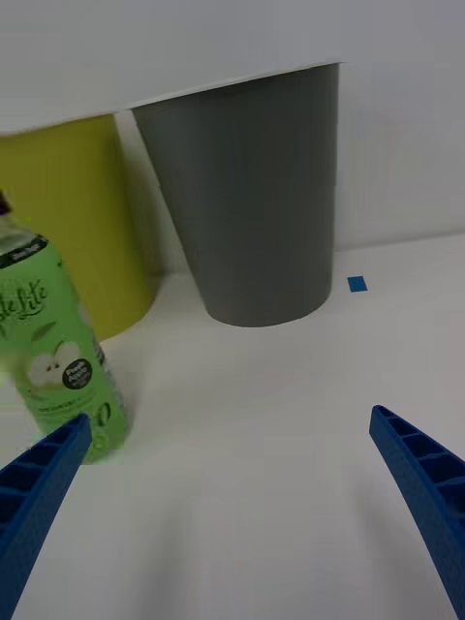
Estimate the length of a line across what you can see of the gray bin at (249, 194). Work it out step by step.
True size: about 23.0 cm
Edges: (233, 82), (286, 322)
Size in the image = sqrt((286 - 233)^2 + (322 - 82)^2) = 246 px
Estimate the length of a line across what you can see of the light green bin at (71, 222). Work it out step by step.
True size: about 22.7 cm
Edges: (49, 127), (110, 336)
Size in the image = sqrt((110 - 49)^2 + (336 - 127)^2) = 218 px
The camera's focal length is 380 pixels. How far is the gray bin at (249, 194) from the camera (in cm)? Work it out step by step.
Distance from the camera = focal length * true size / size in the image = 380 * 23.0 / 246 = 35.5 cm
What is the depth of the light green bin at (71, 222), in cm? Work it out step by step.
Distance from the camera = focal length * true size / size in the image = 380 * 22.7 / 218 = 39.6 cm
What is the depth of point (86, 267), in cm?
39.9
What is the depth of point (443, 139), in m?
0.460
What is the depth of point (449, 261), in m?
0.462
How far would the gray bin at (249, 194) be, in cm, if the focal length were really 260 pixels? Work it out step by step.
Distance from the camera = focal length * true size / size in the image = 260 * 23.0 / 246 = 24.3 cm
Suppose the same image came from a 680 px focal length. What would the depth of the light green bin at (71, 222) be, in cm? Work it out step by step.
Distance from the camera = focal length * true size / size in the image = 680 * 22.7 / 218 = 70.8 cm
